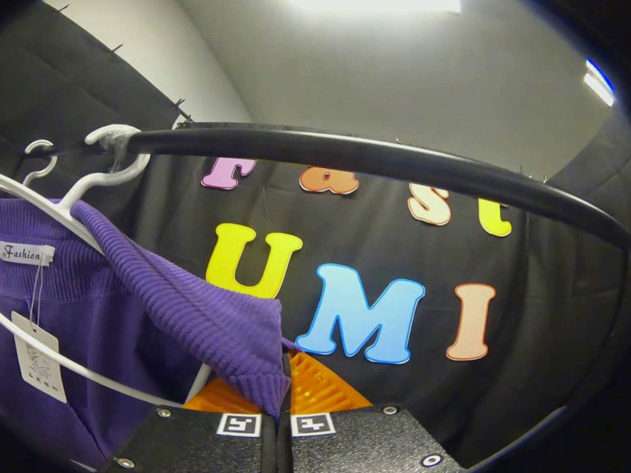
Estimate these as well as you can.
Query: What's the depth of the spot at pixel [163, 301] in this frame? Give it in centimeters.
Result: 9.5 centimeters.
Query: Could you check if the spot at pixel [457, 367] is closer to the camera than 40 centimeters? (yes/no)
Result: No.
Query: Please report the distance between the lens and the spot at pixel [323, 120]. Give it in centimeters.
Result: 240.4 centimeters.
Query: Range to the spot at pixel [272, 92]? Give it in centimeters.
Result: 208.1 centimeters.
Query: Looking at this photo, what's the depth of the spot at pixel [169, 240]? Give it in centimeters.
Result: 85.0 centimeters.
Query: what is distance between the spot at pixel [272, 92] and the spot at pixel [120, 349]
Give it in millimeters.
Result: 2609 millimeters.
